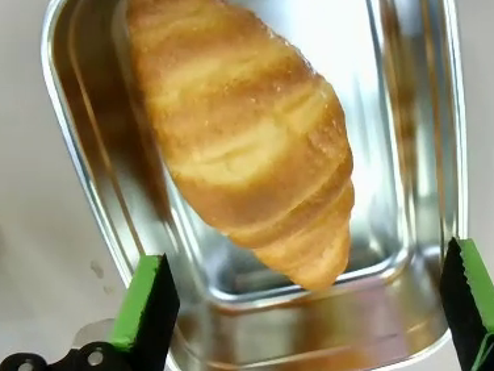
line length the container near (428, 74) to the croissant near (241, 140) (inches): 2.8
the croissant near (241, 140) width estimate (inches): 2.5
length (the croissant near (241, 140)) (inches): 4.8
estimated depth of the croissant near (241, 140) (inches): 6.2
